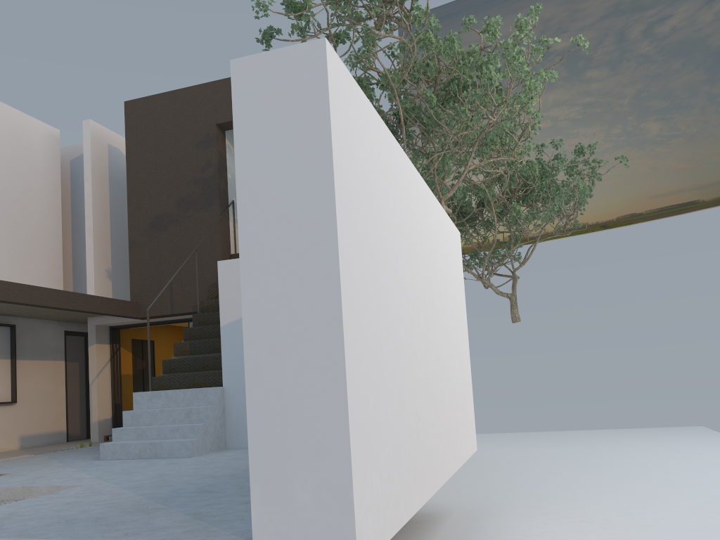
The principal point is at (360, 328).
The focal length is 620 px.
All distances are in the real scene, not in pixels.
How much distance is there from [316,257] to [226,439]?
5022 mm

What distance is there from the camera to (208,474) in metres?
5.12

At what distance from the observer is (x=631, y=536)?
5.22 meters

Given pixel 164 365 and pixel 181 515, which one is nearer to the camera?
pixel 181 515

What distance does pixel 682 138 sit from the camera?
17.2 meters

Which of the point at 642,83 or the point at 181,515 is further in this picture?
the point at 642,83

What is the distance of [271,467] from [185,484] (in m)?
2.21

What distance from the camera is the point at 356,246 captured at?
2.99 metres

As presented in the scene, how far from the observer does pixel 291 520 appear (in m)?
2.71

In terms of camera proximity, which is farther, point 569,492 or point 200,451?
point 569,492

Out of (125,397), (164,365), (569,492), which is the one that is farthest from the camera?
(125,397)

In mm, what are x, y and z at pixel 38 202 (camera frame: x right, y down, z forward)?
(-5702, -2243, 11003)

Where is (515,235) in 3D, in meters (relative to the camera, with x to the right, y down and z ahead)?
(3.94, -2.37, 15.72)

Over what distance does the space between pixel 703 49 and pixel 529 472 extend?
46.7ft

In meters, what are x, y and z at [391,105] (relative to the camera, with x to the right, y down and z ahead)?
(0.46, -3.20, 8.92)

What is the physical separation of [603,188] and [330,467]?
18188 millimetres

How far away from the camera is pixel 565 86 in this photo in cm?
1937

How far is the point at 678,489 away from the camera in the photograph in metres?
7.07

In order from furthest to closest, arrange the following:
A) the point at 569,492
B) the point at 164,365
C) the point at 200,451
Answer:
the point at 164,365 > the point at 569,492 > the point at 200,451

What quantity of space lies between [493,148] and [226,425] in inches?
334

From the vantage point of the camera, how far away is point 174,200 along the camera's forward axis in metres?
10.2

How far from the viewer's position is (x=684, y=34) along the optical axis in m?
17.2

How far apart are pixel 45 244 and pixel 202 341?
4804 mm
